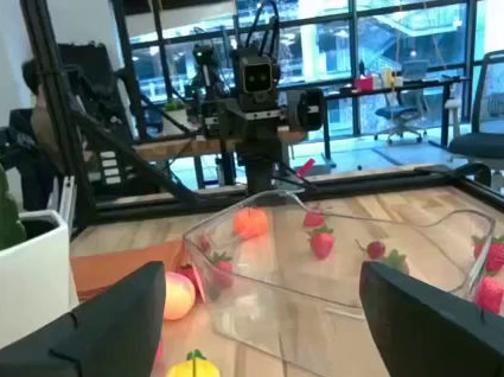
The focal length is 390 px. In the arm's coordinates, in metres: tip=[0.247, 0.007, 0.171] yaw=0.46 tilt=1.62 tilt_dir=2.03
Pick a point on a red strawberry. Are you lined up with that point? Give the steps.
Red strawberry: at (490, 295)
Going straight down, the gripper lands: below the picture
Error right in the picture ≈ 0.216 m
Error up in the picture ≈ 0.232 m
Picture right, in the arm's axes = (cos(yaw), sin(yaw)) = (cos(0.46), sin(0.46)) = (0.896, 0.444)
Picture up, in the arm's axes = (-sin(yaw), cos(yaw)) = (-0.444, 0.896)
Move = error right * picture right + error up * picture up = 0.216 * (0.896, 0.444) + 0.232 * (-0.444, 0.896) = (0.091, 0.304) m
New position = tip + move = (0.247, 0.007) + (0.091, 0.304) = (0.338, 0.311) m
Length of the move = sqrt(0.091^2 + 0.304^2) = 0.317 m
Lined up (within 0.02 m)? 0.317 >= 0.02, so no
